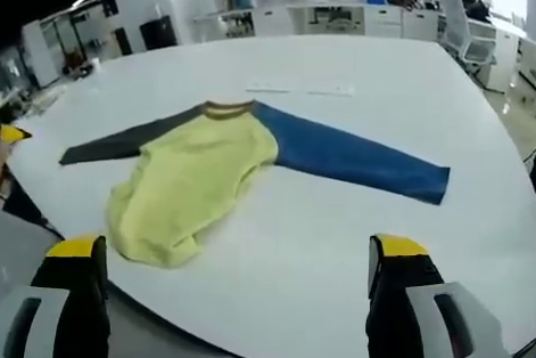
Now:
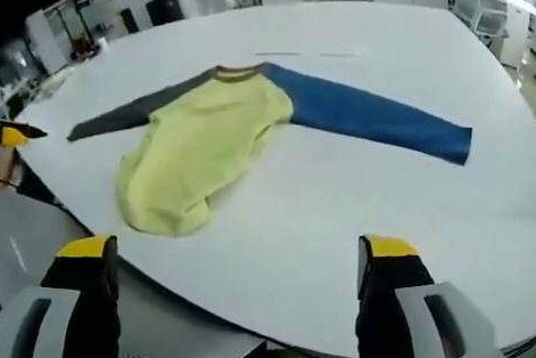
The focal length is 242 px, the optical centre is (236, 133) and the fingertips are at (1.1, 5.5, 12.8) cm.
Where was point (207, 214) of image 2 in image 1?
[195, 249]
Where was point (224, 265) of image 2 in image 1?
[210, 296]
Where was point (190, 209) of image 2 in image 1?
[178, 244]
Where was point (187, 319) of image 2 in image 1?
[173, 343]
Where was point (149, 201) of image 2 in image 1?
[140, 232]
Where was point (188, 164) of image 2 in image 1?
[177, 200]
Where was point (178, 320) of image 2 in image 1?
[166, 344]
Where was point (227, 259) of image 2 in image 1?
[212, 291]
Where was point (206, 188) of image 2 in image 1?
[194, 225]
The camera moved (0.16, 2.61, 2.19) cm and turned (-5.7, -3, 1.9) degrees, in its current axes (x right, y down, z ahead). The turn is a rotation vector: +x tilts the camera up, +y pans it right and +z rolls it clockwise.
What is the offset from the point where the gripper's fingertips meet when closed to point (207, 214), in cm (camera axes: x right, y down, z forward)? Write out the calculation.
Same point in image 1: (195, 249)
Lens distortion: too large to triangulate
Depth ≈ 29.4 cm
Right of the camera ≈ -3.7 cm
Down from the camera ≈ 10.3 cm
Offset = (right, down, depth) - fingertips = (-3.7, 10.3, 29.4) - (1.1, 5.5, 12.8) = (-4.8, 4.8, 16.6) cm
Between the fingers? no
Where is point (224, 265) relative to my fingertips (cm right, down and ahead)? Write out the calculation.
Same point in image 1: (210, 296)
Lens distortion: too large to triangulate
Depth ≈ 24.0 cm
Right of the camera ≈ -1.3 cm
Down from the camera ≈ 14.6 cm
Offset = (right, down, depth) - fingertips = (-1.3, 14.6, 24.0) - (1.1, 5.5, 12.8) = (-2.4, 9.1, 11.2) cm
Between the fingers? no
